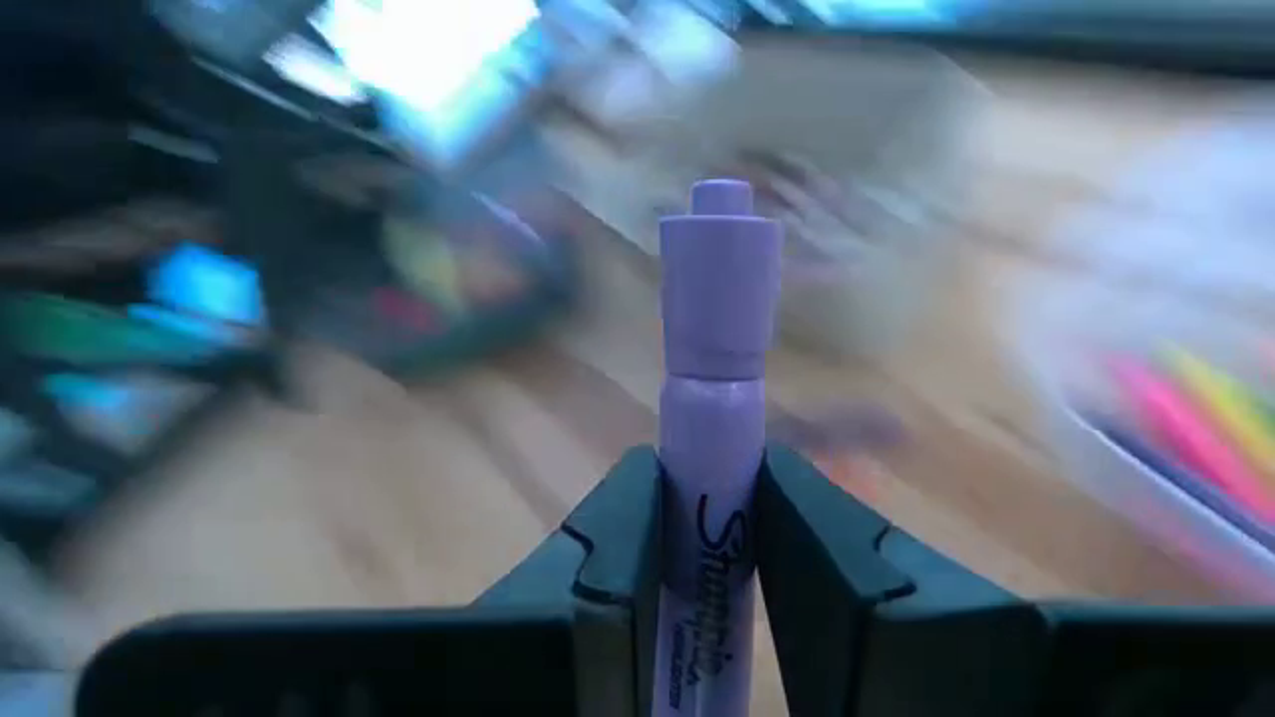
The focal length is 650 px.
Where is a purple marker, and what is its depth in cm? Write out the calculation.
Position in the image: (720, 241)
Edges: (659, 447), (761, 449)
Apparent span = sqrt((761 - 659)^2 + (449 - 447)^2) = 102 px
Physical span: about 1.4 cm
Depth = focal length * physical span / apparent span = 650 * 1.4 / 102 = 8.9 cm
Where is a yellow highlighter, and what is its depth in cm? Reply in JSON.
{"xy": [1220, 391], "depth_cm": 24.9}
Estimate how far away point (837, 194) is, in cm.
38.6
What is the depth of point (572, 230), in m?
0.461
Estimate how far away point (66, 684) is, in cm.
42.4
